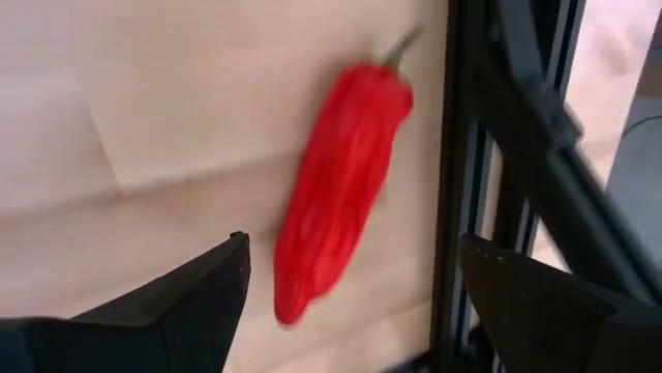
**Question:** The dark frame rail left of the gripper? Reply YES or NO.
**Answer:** NO

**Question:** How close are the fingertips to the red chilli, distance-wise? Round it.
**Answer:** Approximately 0.04m

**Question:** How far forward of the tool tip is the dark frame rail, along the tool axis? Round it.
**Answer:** Approximately 0.09m

